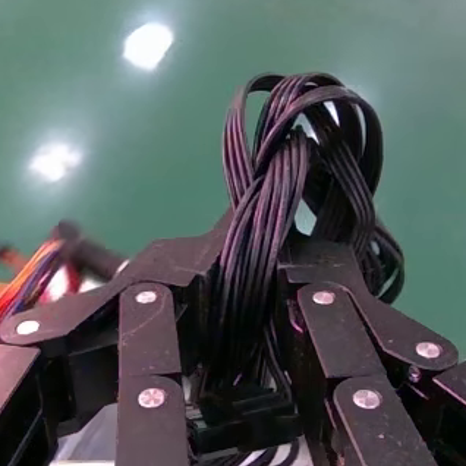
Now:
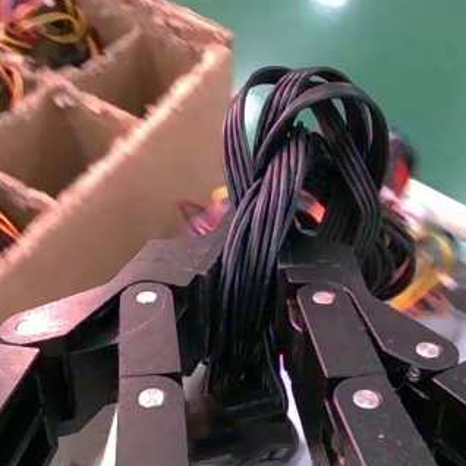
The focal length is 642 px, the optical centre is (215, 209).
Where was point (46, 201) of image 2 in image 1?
out of view
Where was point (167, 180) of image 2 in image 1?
out of view
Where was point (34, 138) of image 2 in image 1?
out of view
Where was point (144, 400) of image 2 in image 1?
on the gripper
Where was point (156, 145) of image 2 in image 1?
out of view
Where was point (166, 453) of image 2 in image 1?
on the gripper
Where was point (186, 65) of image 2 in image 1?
out of view
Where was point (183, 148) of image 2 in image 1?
out of view
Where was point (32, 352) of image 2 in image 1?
on the gripper
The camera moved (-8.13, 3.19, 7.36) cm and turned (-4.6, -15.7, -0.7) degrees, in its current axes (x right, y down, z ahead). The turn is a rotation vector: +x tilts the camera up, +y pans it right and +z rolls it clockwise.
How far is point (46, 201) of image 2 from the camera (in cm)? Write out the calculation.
Match in image 1: out of view, so can't triangulate
Estimated depth ≈ 40.7 cm
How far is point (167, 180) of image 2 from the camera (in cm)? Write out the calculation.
Match in image 1: out of view, so can't triangulate
Estimated depth ≈ 47.2 cm
